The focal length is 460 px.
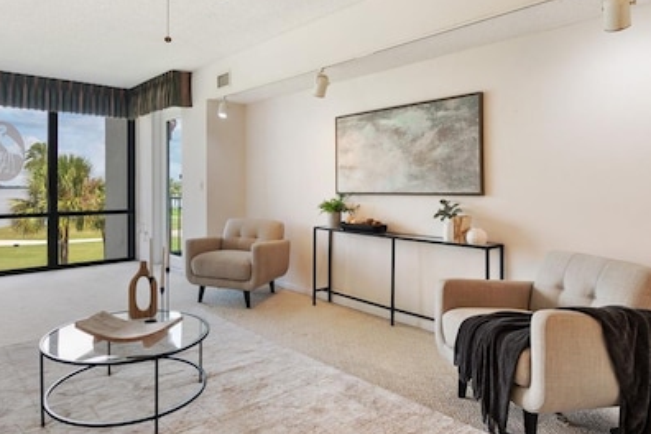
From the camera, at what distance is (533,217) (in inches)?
133

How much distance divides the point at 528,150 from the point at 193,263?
10.3 feet

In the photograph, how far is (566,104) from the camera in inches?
124

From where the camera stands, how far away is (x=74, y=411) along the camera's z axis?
91.7 inches

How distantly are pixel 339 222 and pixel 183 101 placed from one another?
2625mm

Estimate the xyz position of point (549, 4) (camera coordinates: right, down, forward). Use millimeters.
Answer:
(1262, -1222, 2672)

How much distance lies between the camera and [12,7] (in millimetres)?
3307

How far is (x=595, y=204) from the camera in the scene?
3091 mm

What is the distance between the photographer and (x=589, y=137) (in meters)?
3.08

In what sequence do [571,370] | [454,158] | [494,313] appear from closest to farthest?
[571,370], [494,313], [454,158]

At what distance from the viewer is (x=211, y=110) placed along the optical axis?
5.32 metres

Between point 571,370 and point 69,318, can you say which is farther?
point 69,318

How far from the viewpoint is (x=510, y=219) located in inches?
138

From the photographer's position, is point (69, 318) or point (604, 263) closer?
point (604, 263)

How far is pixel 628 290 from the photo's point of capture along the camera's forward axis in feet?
7.87

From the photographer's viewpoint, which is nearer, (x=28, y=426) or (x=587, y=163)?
(x=28, y=426)

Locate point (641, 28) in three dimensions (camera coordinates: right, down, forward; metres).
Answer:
(1.85, -1.12, 2.84)

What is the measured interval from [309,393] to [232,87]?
3.42m

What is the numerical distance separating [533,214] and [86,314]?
3.82 meters

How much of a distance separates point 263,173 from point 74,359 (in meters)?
3.58

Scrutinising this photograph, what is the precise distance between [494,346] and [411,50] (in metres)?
2.23

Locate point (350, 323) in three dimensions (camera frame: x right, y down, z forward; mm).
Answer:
(192, 895, 4054)

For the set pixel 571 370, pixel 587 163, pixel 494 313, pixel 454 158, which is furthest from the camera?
pixel 454 158
